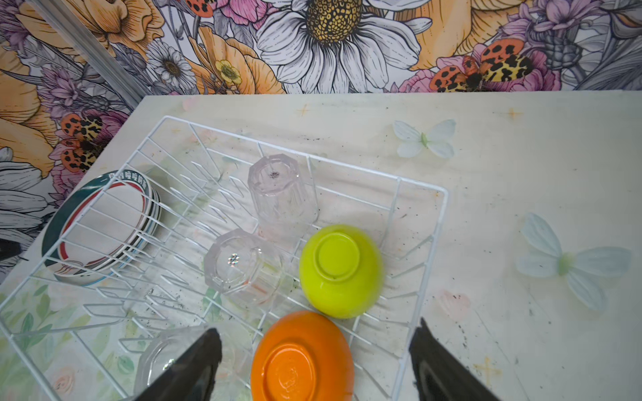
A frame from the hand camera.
To set a cup down as far from the dish rack at column 152, row 295 as possible, which side of the image should it go on, right or left?
right
With the camera turning leftward, would whatever is at the centre of the current view leave the shot earlier or later than the dish rack at column 152, row 295?
earlier
